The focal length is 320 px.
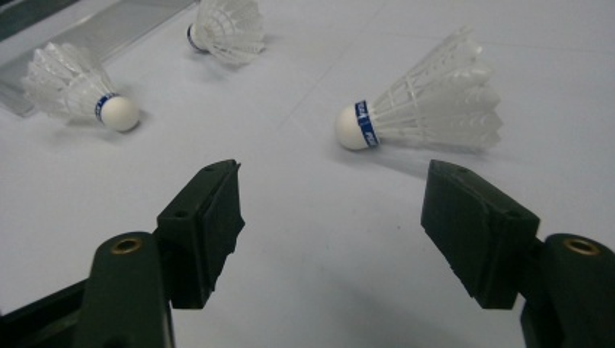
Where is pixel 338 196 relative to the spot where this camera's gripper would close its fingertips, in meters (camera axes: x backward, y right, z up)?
(-0.057, 0.008, -0.006)

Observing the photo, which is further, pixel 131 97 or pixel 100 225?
pixel 131 97

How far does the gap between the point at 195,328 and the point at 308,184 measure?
89mm

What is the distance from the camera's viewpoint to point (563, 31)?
227 millimetres

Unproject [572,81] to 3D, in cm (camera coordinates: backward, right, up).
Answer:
(-19.3, 16.4, 5.7)

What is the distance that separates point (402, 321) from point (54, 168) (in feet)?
0.847

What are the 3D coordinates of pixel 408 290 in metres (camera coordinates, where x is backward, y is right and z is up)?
(-0.131, 0.042, -0.049)

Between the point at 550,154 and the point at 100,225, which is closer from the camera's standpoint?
the point at 550,154

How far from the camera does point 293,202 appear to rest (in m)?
0.172

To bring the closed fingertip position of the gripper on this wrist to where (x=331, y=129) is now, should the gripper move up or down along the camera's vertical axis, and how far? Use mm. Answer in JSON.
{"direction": "up", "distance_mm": 35}

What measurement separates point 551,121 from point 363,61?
0.432 feet

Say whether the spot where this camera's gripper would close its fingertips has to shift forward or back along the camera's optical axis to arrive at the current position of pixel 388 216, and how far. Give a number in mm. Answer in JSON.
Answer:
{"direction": "forward", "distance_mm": 43}

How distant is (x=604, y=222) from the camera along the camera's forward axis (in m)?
0.135

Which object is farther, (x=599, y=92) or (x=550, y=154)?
(x=599, y=92)

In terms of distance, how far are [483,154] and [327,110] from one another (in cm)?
10.0

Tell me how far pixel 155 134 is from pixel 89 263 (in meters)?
0.103

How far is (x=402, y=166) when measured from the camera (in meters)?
0.175

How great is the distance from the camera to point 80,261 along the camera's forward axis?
0.565 ft

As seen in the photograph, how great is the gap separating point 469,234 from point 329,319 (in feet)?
0.249

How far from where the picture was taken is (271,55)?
281 millimetres

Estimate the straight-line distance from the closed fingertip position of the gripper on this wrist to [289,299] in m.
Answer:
0.058

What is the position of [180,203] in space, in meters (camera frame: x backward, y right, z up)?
(-0.073, -0.029, -0.007)

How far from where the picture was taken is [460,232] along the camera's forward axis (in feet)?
0.265

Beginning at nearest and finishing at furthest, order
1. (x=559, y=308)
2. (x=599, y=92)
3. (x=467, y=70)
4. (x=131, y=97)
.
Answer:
(x=559, y=308), (x=467, y=70), (x=599, y=92), (x=131, y=97)

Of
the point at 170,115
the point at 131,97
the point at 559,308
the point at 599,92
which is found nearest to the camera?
the point at 559,308

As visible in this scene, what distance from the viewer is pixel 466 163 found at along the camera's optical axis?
168 mm

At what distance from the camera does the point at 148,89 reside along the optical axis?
28.4cm
